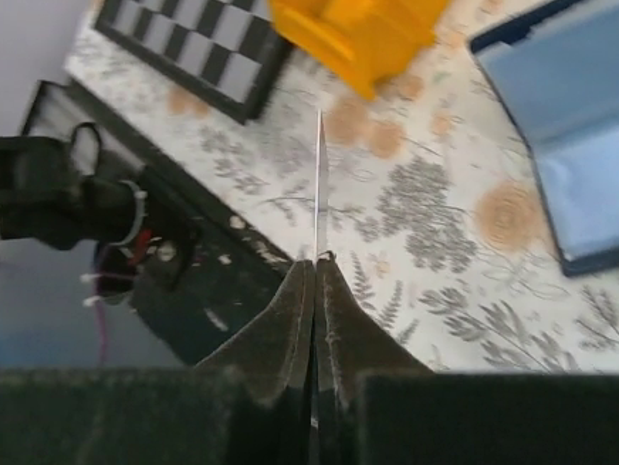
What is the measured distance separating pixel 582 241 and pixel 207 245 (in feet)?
1.049

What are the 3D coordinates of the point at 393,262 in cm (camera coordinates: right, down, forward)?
(5.8, 2.0, 38.0)

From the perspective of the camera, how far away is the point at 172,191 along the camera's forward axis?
0.544 m

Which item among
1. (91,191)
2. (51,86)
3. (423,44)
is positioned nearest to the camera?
(423,44)

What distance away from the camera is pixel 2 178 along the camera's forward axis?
17.66 inches

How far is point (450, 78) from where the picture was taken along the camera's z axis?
1.201 ft

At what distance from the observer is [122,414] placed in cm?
3.3

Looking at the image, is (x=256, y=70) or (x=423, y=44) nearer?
(x=423, y=44)

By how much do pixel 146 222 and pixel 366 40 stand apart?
313 mm

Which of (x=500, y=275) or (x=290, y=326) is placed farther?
(x=500, y=275)

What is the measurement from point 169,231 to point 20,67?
37.2cm

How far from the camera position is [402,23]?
34.6 cm

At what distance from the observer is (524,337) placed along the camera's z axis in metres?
0.320

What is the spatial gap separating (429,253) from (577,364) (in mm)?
108

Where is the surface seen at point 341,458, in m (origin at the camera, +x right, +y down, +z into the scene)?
(0.003, 0.020, 0.051)

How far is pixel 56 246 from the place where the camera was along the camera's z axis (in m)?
0.503

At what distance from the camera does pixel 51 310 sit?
2.189 ft

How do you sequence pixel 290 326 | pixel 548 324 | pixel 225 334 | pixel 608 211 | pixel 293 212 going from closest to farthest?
pixel 290 326 < pixel 608 211 < pixel 548 324 < pixel 293 212 < pixel 225 334

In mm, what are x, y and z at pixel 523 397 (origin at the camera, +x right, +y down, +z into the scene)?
(13, 10, 33)

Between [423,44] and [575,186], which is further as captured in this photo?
[423,44]

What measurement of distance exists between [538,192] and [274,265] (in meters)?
0.213

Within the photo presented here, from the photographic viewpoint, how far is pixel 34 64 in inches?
28.59

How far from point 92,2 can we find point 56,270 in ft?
1.132
